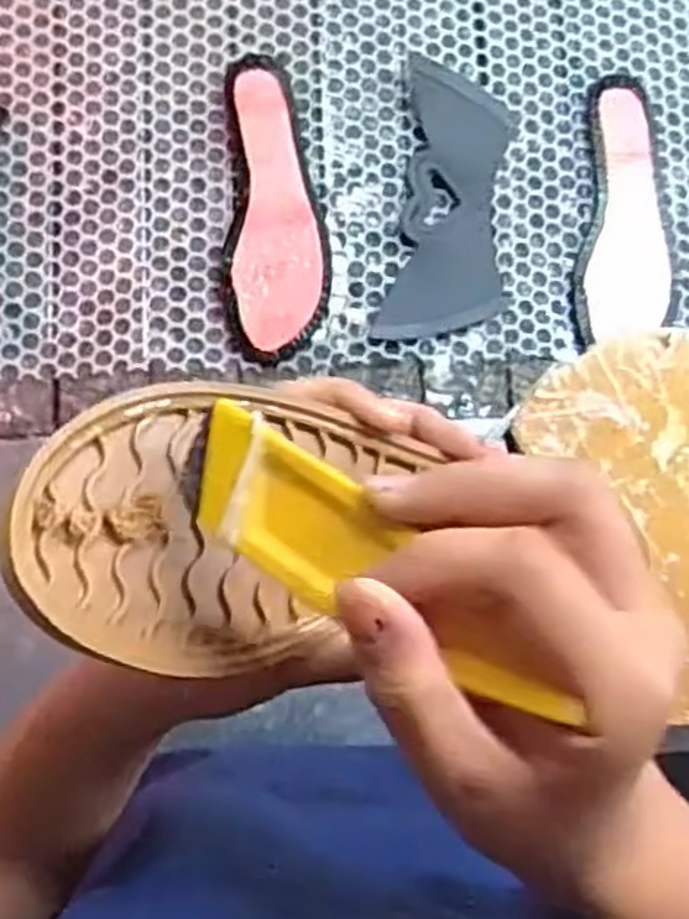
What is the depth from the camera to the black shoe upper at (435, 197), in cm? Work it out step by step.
Edge pixels: (433, 61), (396, 342)
True size parallel to the image plane ≈ 21.7 cm
Size in the image = √((433 − 396)² + (342 − 61)²) = 283 px
Focal length ≈ 920 px
Distance = focal length × true size / size in the image = 920 × 21.7 / 283 = 70.5 cm
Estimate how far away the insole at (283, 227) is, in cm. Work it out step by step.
Edge pixels: (272, 60), (270, 363)
True size parallel to the image plane ≈ 22.5 cm
Size in the image = √((272 − 270)² + (363 − 60)²) = 303 px
Distance = focal length × true size / size in the image = 920 × 22.5 / 303 = 68.3 cm
